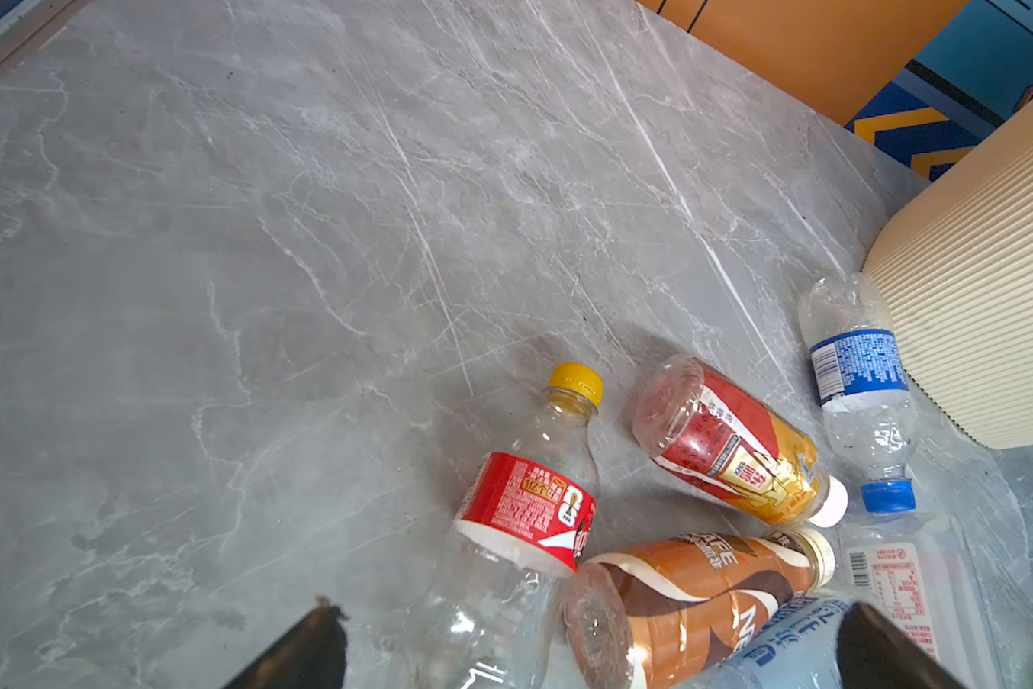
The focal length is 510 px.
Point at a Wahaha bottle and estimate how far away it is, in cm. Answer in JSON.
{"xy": [477, 626], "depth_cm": 20.0}
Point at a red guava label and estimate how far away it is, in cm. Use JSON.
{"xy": [528, 501], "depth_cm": 22.3}
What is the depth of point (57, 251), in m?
0.244
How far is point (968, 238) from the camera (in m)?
0.371
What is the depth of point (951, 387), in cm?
42.1
